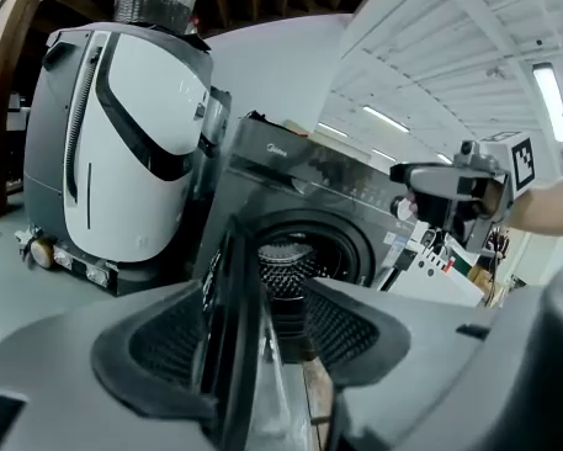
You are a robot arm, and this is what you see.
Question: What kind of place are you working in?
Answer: An indoor workshop or warehouse-like space

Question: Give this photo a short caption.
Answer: Gripper facing an open washing machine

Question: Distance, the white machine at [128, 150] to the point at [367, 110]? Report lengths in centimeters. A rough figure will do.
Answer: I'd say 469 centimetres.

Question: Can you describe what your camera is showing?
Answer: My gripper's two dark, textured fingers point towards a dark grey front-loading washing machine with its door open, with a large white and grey wheeled machine on the left and another handheld device on the right.

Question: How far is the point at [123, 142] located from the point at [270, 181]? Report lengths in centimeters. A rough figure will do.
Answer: About 46 centimetres.

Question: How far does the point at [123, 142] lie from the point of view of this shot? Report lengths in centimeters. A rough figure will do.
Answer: Roughly 39 centimetres from the viewpoint.

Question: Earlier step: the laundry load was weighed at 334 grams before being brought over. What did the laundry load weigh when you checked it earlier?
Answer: The laundry load weighed 334 grams.

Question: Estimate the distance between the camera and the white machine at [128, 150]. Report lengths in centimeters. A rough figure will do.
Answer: Estimated at 41 centimetres.

